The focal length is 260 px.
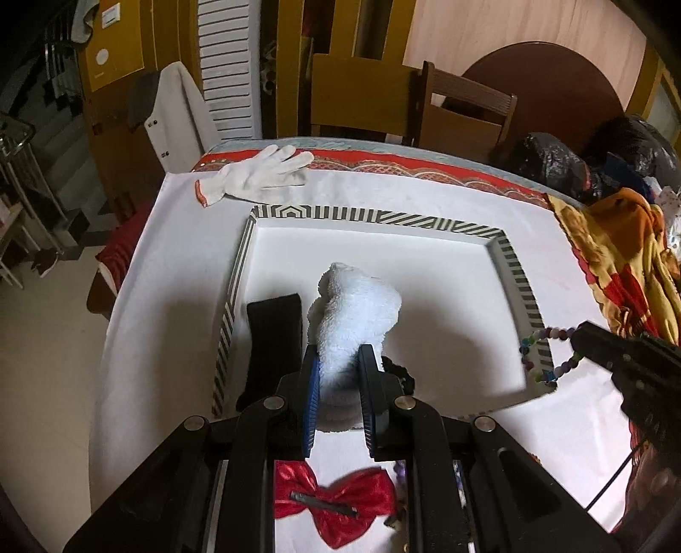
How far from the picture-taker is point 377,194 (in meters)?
0.370

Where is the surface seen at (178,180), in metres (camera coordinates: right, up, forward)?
(-0.271, 0.175, 0.347)

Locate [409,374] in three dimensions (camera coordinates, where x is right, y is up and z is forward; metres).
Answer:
(0.062, -0.081, 0.224)

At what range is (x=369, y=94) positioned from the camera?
69.0 cm

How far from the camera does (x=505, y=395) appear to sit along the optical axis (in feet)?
0.723

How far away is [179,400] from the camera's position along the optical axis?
0.624 ft

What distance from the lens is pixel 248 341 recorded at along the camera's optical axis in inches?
8.95

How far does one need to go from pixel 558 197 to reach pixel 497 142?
15.27 inches

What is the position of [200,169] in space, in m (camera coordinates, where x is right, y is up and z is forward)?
(-0.245, 0.203, 0.375)

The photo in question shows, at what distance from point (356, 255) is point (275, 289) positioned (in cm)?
9.9

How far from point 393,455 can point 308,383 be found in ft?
0.121

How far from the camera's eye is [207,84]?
633 millimetres

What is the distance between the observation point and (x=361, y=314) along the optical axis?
0.388ft

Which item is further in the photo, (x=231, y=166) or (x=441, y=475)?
(x=231, y=166)

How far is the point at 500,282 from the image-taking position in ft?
0.992

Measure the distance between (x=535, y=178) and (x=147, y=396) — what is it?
105.1 cm

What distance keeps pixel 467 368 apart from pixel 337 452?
152 mm

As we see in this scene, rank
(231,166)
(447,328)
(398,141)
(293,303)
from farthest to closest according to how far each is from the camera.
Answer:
(398,141) → (231,166) → (447,328) → (293,303)

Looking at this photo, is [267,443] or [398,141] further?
[398,141]

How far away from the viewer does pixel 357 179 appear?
1.267ft

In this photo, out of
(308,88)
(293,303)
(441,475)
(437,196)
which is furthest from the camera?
(308,88)

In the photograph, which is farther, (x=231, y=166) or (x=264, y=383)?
(x=231, y=166)

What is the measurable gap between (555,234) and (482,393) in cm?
41.1
